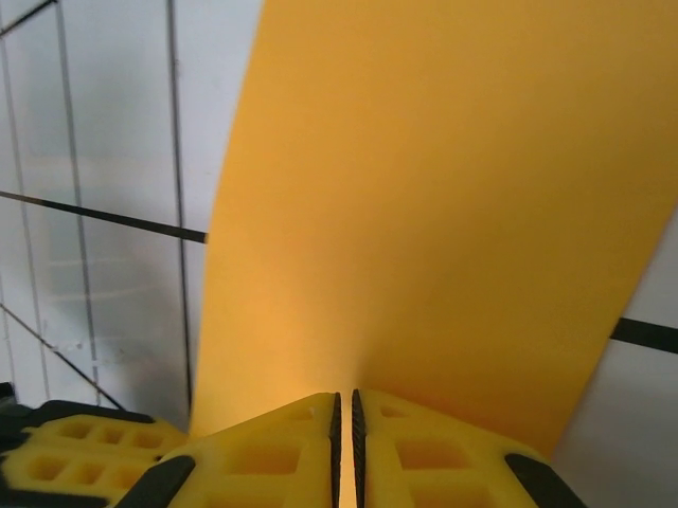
### How far must the fingertips go to be at the thin orange-yellow paper sheet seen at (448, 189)? Use mm. Just the number.
53

